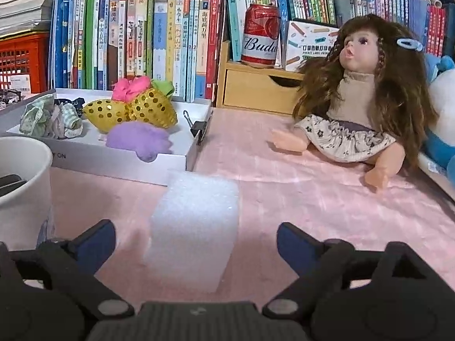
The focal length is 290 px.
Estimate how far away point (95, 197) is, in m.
0.254
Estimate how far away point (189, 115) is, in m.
0.473
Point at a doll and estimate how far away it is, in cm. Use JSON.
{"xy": [355, 104], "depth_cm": 35.4}
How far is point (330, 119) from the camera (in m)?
0.388
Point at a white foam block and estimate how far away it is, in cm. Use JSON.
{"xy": [195, 225], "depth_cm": 15.1}
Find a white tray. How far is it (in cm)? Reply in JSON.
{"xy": [164, 163], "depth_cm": 26.8}
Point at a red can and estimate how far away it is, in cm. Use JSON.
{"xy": [261, 36], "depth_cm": 47.2}
